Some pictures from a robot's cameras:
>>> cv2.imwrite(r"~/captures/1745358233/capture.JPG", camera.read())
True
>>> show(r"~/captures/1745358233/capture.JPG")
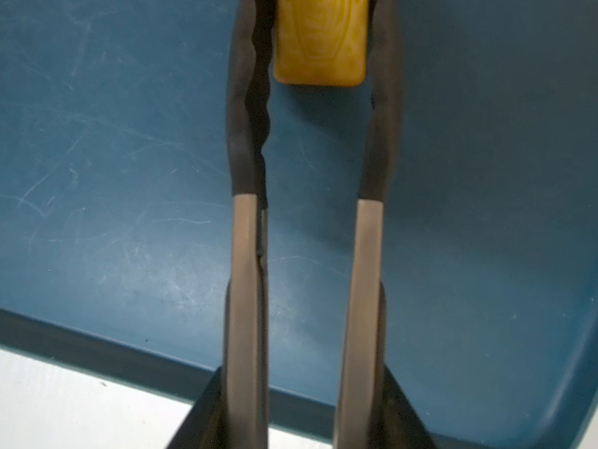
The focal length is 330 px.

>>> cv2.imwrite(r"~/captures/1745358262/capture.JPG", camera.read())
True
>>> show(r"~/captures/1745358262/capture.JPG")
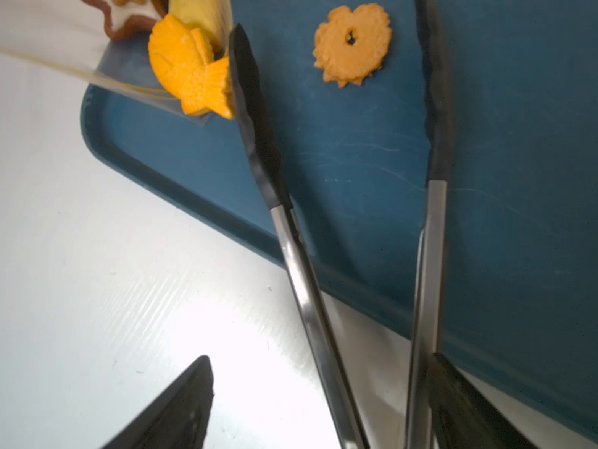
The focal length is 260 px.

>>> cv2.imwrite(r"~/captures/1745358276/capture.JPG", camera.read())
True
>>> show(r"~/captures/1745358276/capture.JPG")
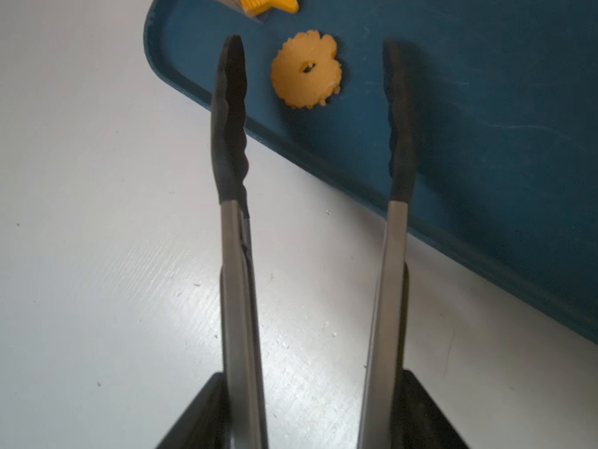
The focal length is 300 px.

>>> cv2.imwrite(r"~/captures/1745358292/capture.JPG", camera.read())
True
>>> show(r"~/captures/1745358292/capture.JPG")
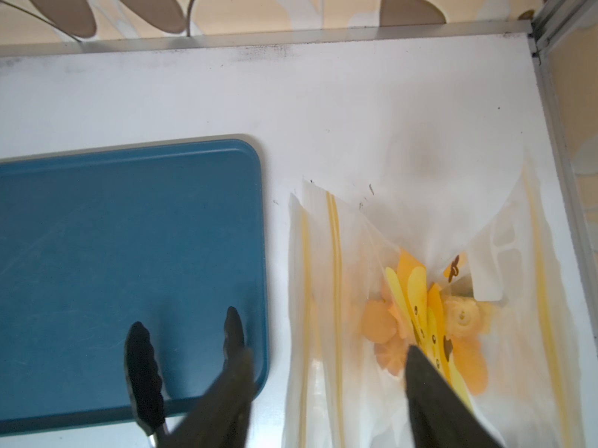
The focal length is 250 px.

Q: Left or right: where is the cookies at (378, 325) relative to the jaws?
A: Right
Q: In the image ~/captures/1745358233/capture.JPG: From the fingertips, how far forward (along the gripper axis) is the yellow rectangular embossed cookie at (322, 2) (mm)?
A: 74mm
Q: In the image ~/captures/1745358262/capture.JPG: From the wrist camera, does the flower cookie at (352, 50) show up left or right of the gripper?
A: Right
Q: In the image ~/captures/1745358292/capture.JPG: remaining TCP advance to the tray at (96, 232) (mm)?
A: 190mm
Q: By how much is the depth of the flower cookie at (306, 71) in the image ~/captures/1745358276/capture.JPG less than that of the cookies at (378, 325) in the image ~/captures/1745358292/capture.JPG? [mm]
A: 85mm
